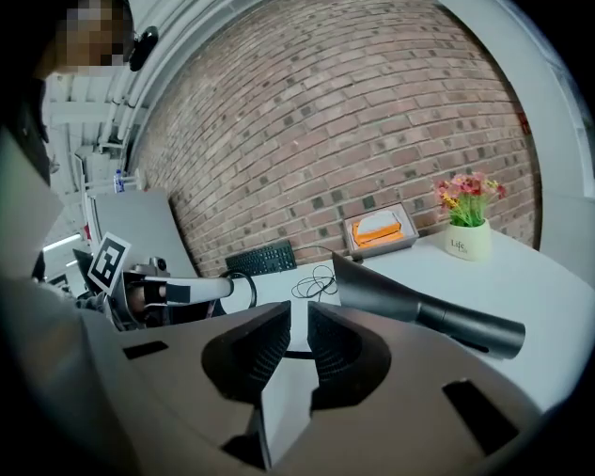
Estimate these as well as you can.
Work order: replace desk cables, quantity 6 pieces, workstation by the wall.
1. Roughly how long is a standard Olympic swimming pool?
About 50 metres
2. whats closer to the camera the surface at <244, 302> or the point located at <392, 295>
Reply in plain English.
It looks like the point located at <392, 295> is nearer.
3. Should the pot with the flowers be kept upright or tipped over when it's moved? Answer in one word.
Upright
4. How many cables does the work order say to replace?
The work order says to replace 6 cables.
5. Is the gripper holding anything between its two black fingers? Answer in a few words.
It doesn't appear to be holding anything
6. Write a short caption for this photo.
Gripper over a white table by a brick wall
